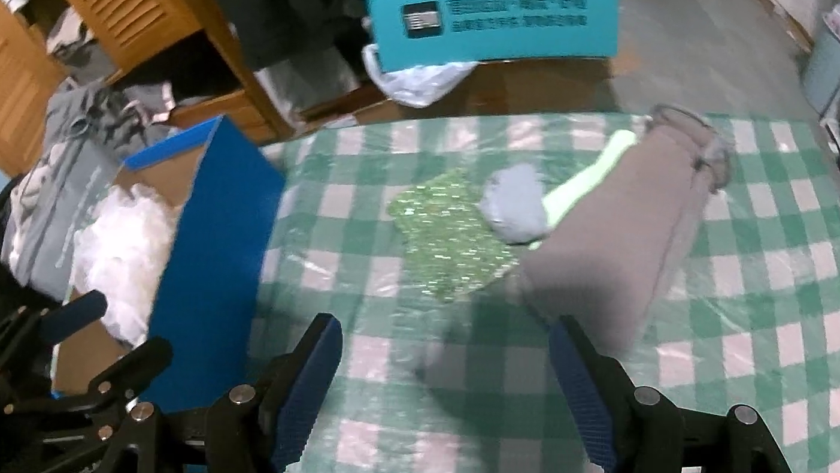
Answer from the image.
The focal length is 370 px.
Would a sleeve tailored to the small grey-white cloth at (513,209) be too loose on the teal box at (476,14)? no
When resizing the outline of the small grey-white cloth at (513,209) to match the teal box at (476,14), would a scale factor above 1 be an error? no
